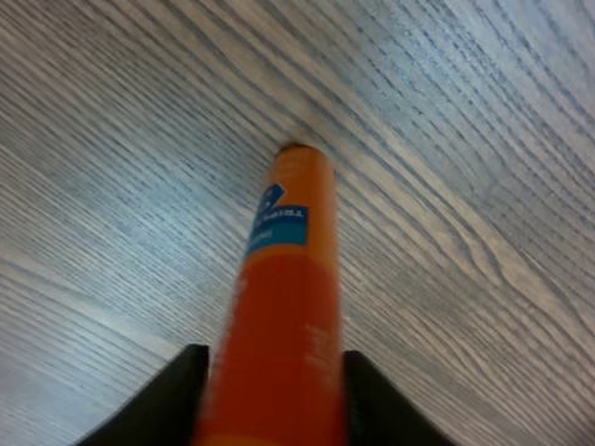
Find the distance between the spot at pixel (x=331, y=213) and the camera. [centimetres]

12.9 centimetres

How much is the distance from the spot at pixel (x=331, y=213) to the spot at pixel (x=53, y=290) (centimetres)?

16.0 centimetres

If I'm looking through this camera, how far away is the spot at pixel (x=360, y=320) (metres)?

0.206 metres

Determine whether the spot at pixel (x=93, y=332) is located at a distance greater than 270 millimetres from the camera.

No

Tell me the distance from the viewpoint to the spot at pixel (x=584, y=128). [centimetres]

15.5 centimetres

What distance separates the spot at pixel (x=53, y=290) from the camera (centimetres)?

20.1 centimetres

